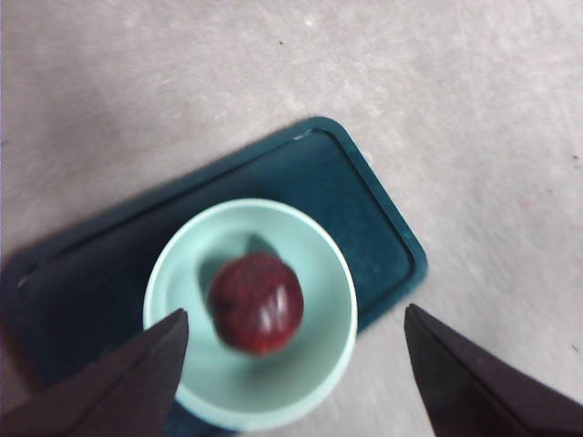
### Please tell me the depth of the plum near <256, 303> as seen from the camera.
23.7 centimetres or so.

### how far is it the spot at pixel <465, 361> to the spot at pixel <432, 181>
approx 30.0 centimetres

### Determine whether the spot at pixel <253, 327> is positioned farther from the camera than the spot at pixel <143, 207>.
no

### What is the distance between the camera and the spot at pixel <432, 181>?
About 36.8 centimetres.

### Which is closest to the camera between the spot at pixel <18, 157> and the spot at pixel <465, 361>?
That would be the spot at pixel <465, 361>.

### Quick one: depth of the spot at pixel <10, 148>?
Roughly 27.1 centimetres from the viewpoint.

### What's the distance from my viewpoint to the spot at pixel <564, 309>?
About 37.4 centimetres from the camera.

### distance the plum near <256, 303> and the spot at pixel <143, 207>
~10.9 centimetres

